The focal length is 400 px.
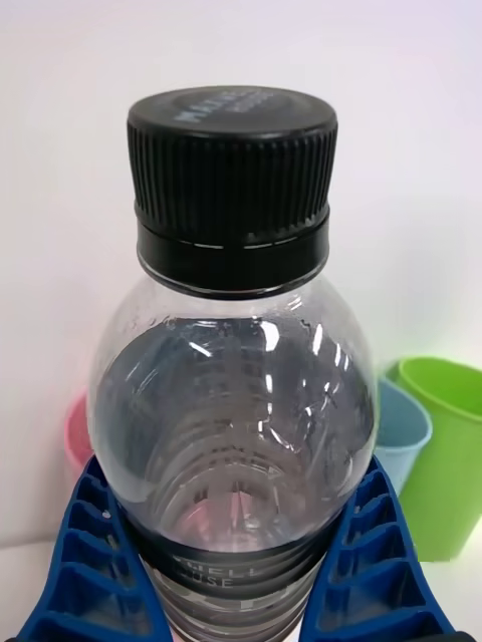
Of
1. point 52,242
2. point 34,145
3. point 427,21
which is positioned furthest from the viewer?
point 427,21

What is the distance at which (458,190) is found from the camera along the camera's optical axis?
462mm

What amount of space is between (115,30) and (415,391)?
46.8 cm

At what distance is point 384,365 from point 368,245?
18.3 cm

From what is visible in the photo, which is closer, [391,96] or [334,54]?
[334,54]

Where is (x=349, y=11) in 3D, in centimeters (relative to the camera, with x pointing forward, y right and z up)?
(34.2, 9.7, 27.3)

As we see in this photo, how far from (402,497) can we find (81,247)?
1.571 ft

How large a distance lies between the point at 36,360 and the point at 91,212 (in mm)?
148

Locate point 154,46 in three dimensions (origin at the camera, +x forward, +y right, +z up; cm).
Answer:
(30.4, -6.6, 21.5)

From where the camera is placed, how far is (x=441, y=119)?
0.418 meters

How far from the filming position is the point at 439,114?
1.362ft

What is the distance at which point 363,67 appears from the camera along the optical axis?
366 mm

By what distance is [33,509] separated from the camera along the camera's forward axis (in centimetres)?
42.9

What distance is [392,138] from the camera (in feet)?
1.333

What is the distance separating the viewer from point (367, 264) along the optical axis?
0.457m

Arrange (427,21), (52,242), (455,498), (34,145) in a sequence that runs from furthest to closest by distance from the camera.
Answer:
(455,498) → (427,21) → (52,242) → (34,145)

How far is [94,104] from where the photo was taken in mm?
305

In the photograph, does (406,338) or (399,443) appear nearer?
(399,443)

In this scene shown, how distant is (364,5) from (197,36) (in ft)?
0.511

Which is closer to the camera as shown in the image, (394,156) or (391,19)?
(391,19)

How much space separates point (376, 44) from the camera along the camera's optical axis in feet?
1.186

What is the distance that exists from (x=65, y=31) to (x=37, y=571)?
0.503m

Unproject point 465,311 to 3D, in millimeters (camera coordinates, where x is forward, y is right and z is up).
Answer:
(554, 319, 16)
